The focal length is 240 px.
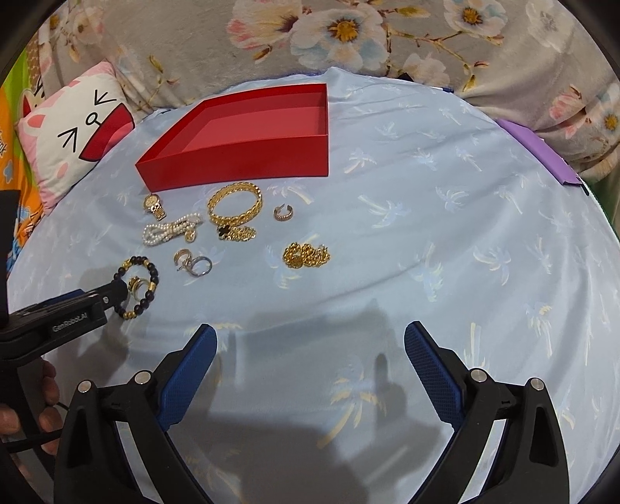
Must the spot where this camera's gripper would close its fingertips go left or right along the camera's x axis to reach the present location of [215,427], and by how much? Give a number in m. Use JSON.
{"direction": "left", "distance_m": 0.059}

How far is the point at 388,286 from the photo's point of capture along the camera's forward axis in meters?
0.161

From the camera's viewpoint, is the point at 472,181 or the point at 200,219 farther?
the point at 472,181

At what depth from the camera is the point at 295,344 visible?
0.467ft

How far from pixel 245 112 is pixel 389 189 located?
0.335 meters

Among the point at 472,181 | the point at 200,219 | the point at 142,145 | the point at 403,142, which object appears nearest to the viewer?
the point at 200,219

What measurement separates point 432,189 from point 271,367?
0.231m

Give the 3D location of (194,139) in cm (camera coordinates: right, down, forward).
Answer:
(-20.5, -21.2, 34.4)

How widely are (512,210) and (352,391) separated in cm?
26.3

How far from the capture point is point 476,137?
0.311 m

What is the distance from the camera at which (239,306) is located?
16.1 cm

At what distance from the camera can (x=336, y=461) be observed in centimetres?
9.8

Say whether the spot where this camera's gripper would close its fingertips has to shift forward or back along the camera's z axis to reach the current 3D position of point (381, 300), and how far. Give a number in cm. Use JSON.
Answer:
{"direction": "forward", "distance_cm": 2.7}

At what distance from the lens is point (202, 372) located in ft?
0.298

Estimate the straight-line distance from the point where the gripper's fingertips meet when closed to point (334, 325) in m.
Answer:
0.024

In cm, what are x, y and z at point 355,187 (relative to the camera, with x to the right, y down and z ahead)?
(4.5, -7.4, 23.3)

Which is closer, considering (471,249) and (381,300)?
(381,300)

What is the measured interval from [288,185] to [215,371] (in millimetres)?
187

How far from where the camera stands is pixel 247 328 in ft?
0.493

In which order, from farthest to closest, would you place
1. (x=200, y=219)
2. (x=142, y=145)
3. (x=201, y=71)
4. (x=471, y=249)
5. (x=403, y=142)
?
(x=201, y=71) > (x=142, y=145) > (x=403, y=142) > (x=200, y=219) > (x=471, y=249)

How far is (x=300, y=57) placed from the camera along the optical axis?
16.36 inches

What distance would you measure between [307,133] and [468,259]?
269 millimetres

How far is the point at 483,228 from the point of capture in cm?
19.0

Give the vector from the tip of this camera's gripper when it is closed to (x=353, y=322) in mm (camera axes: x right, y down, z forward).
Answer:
(25, 3, 19)

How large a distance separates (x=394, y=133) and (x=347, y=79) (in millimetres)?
220

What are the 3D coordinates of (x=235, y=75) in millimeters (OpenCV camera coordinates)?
(-193, -467, 451)

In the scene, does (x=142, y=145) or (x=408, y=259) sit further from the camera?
(x=142, y=145)
